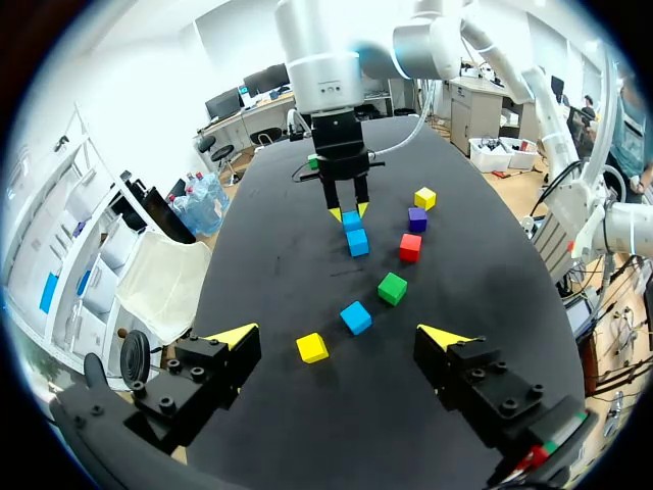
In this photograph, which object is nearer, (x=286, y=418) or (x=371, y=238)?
(x=286, y=418)

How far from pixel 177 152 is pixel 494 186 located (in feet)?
11.18

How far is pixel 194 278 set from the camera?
101.1 cm

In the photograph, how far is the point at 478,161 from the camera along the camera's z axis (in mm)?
1525

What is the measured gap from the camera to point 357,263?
1.159 ft

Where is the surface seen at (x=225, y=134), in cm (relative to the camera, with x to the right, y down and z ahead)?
(-177.0, -184.7, 274.6)

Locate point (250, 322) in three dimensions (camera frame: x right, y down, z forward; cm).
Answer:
(-14.3, 12.0, 32.3)

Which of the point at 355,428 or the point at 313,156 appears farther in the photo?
the point at 313,156

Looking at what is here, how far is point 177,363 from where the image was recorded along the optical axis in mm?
55

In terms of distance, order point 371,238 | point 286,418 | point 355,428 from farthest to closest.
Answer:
point 371,238, point 286,418, point 355,428

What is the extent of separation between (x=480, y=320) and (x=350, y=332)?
0.19 metres

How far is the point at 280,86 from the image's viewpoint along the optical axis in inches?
87.27

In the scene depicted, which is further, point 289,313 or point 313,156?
point 313,156

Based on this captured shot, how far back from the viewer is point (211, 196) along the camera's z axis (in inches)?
67.92

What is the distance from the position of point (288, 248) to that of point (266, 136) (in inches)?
65.13

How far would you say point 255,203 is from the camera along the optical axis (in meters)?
0.54

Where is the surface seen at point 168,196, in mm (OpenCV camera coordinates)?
(-1705, -541, 1643)

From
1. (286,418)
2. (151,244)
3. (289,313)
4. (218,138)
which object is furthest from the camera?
(218,138)

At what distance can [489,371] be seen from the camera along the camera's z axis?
53 millimetres

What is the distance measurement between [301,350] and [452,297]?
8.88 inches

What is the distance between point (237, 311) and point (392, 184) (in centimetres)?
41.7

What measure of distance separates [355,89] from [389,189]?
266 millimetres

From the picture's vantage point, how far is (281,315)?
321mm
